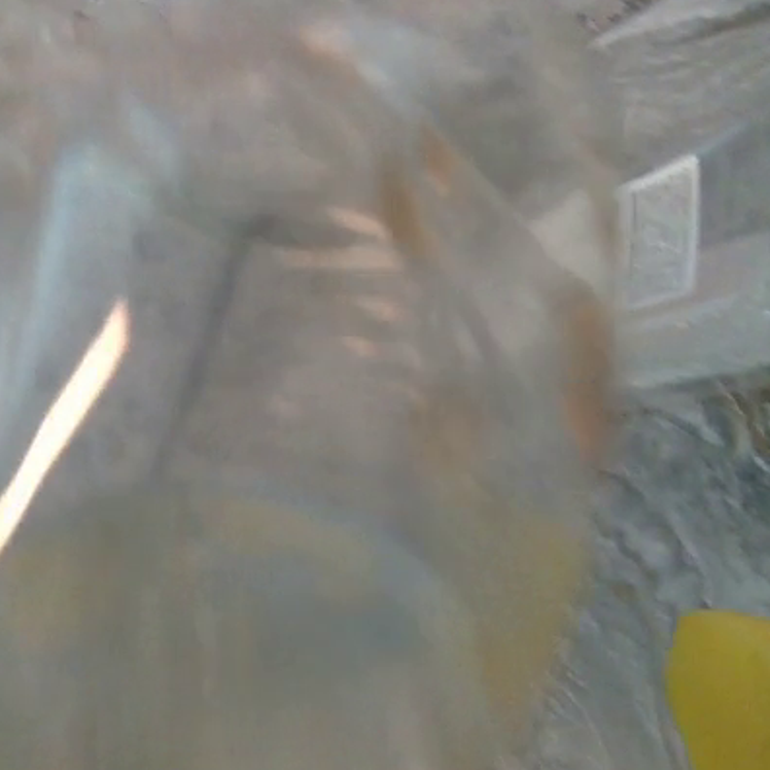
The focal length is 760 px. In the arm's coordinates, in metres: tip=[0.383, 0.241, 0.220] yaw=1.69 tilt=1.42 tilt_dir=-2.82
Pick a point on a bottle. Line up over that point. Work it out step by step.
Bottle: pixel (765, 240)
Where the gripper would land: right of the image
Error right in the image ≈ 0.062 m, after correcting for the viewing angle (in raw pixels, the point is left of the landing spot)
Error up in the image ≈ 0.161 m
Image right, in the arm's axes = (cos(yaw), sin(yaw)) = (cos(1.69), sin(1.69)) = (-0.119, 0.993)
Image up, in the arm's axes = (-sin(yaw), cos(yaw)) = (-0.993, -0.119)
Move = error right × image right + error up × image up = 0.062 × (-0.119, 0.993) + 0.161 × (-0.993, -0.119) = (-0.167, 0.042) m
Target = tip + move = (0.383, 0.241) + (-0.167, 0.042) = (0.216, 0.283) m
Distance to move = √((-0.167)² + 0.042²) = 0.172 m
Lined up to begin with (within 0.02 m)? 0.172 ≥ 0.02, so no
